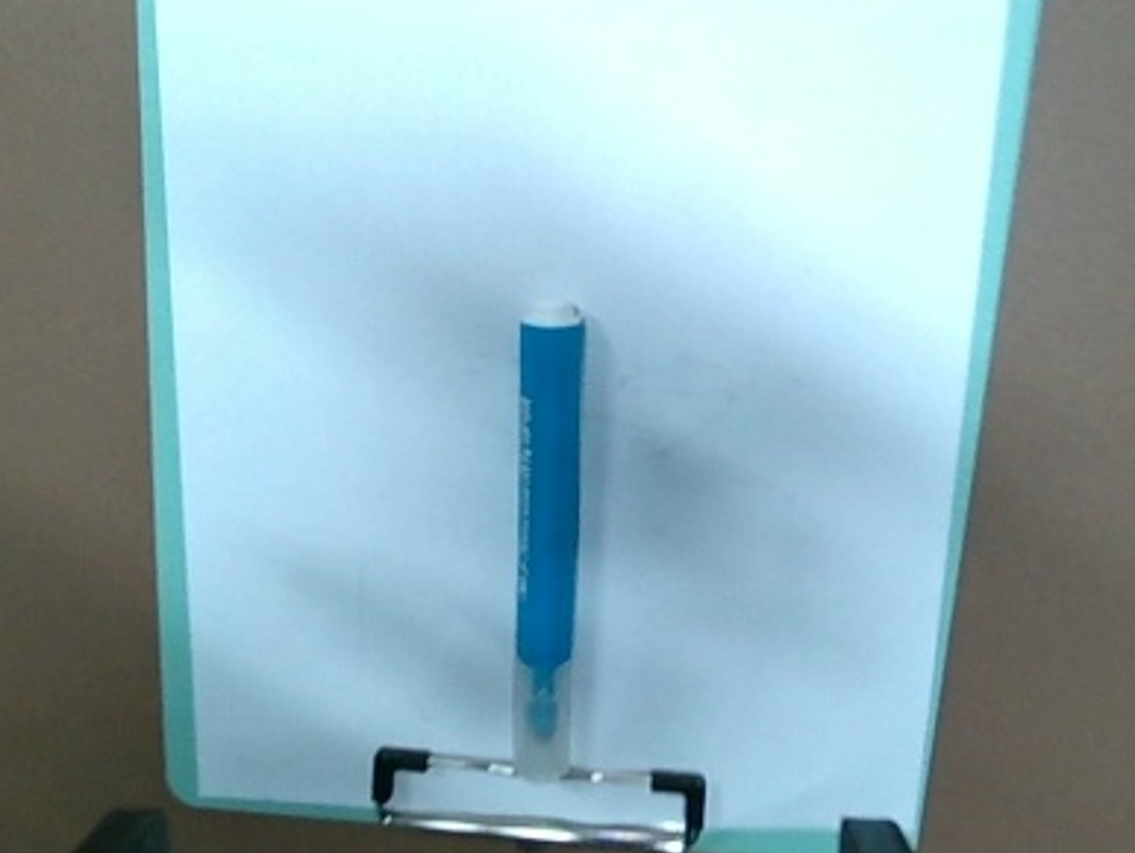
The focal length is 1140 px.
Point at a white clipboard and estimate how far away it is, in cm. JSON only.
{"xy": [583, 19], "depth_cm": 27.9}
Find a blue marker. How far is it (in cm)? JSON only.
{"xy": [551, 533], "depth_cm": 30.0}
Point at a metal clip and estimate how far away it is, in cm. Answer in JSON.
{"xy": [539, 798], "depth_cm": 32.9}
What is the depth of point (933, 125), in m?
0.279
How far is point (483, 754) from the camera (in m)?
0.330
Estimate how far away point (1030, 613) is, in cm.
31.0
